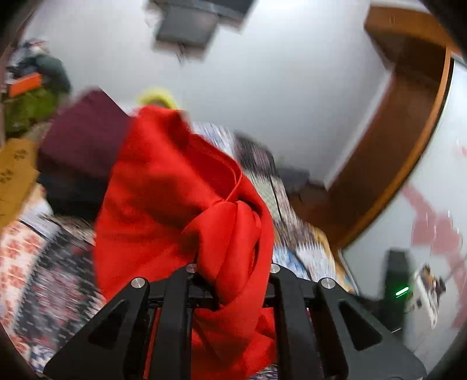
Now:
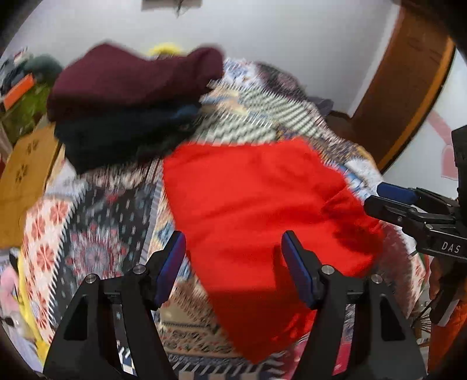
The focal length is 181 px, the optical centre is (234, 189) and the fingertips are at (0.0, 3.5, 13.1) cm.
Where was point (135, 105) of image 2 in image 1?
[107, 177]
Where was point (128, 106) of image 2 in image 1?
[101, 177]
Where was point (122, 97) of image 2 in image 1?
[98, 169]
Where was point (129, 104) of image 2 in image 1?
[102, 176]
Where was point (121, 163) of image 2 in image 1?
[89, 220]
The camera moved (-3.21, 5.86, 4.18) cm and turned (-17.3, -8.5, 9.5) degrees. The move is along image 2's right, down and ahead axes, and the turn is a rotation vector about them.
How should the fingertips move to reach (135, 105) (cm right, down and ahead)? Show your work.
In image 1: (107, 177)
Lens distortion: too large to triangulate
Depth by eye ≈ 19.4 cm
Right of the camera ≈ -13.1 cm
Down from the camera ≈ -11.1 cm
From the fingertips = (right, down, depth) - fingertips = (-13.1, -11.1, 19.4) - (0.0, 3.5, 13.1) = (-13.1, -14.6, 6.3) cm
Is that point where the fingertips would close? no
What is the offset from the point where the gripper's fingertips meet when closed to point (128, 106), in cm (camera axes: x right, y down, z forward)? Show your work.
In image 1: (101, 177)
Lens distortion: too large to triangulate
Depth by eye ≈ 18.9 cm
Right of the camera ≈ -13.9 cm
Down from the camera ≈ -10.9 cm
From the fingertips = (right, down, depth) - fingertips = (-13.9, -10.9, 18.9) - (0.0, 3.5, 13.1) = (-13.9, -14.4, 5.8) cm
Is that point where the fingertips would close? no
